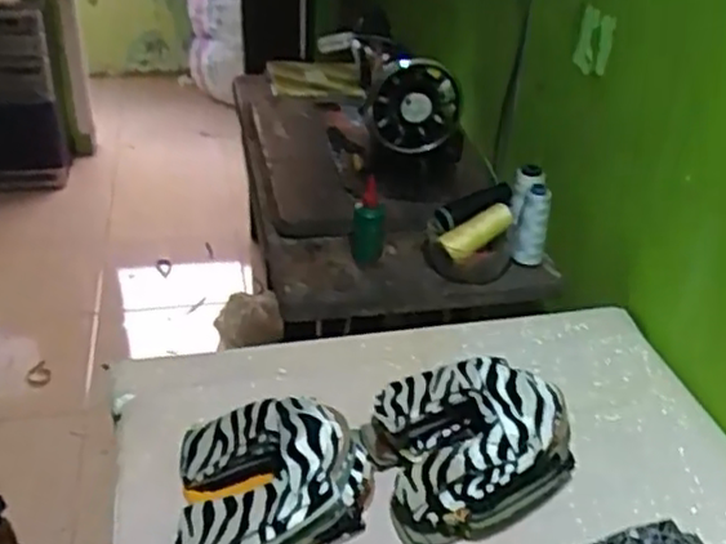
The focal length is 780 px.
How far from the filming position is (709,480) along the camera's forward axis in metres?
0.741

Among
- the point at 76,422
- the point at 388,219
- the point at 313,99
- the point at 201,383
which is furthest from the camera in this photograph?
the point at 76,422

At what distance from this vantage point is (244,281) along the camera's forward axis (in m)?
2.601

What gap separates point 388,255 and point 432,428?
0.399 m

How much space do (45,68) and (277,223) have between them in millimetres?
1511

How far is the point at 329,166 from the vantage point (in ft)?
4.224

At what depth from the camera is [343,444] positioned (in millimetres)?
683

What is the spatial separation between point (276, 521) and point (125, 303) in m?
2.016

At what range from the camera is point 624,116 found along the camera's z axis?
3.375 feet

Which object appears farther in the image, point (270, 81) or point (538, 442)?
point (270, 81)

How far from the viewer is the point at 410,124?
111.1cm

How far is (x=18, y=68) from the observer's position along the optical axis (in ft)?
7.592

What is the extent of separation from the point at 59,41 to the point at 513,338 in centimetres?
203.3

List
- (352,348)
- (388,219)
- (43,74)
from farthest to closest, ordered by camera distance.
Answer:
(43,74), (388,219), (352,348)

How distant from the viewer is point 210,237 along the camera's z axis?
2661 mm

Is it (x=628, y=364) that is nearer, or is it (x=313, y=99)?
(x=628, y=364)

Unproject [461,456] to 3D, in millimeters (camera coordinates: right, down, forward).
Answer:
(85, 160, 674)

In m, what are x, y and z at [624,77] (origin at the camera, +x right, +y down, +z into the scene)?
(0.345, -0.256, 1.016)

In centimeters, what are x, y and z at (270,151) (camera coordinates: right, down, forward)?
(-14.7, -19.2, 126.4)

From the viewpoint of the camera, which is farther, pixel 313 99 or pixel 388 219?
pixel 313 99

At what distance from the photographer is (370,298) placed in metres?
1.014

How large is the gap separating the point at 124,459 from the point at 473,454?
32.1 centimetres

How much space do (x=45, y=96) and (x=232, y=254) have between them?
73.0 cm
